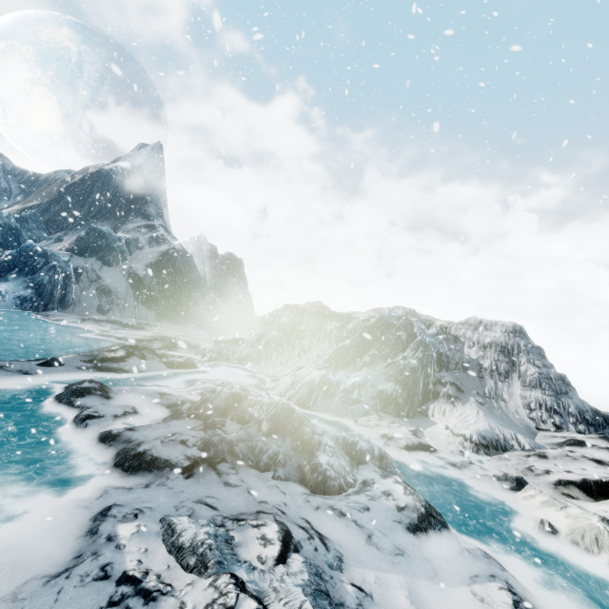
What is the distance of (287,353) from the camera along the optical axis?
66.7 feet

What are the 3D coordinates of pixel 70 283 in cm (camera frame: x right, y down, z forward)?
(-2276, -209, 2967)

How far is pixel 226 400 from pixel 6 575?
486 centimetres

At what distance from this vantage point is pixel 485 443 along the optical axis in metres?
10.5

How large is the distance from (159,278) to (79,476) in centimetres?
3667

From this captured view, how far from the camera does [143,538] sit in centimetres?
375

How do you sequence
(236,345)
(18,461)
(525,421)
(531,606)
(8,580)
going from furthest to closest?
(236,345)
(525,421)
(18,461)
(531,606)
(8,580)

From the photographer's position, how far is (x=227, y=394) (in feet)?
26.2

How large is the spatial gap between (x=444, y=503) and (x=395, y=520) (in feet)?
8.54

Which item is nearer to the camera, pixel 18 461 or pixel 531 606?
pixel 531 606

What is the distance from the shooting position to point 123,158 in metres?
60.0

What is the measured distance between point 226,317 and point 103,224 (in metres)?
23.7

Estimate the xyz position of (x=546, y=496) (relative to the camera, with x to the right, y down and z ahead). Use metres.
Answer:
(5.53, 4.38, 6.96)

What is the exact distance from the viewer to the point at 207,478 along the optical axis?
213 inches

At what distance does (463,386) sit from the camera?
14844 mm

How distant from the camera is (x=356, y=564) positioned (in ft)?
13.7

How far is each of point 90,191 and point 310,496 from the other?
197 feet

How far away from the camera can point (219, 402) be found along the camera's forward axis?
25.5 ft

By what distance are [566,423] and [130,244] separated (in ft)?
151

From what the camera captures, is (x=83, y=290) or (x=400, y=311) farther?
(x=83, y=290)

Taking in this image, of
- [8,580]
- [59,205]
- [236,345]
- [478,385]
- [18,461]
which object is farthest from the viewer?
[59,205]

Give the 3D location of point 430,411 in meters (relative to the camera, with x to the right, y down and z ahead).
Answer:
(5.47, 4.64, 13.21)

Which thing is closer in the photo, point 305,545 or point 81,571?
point 81,571
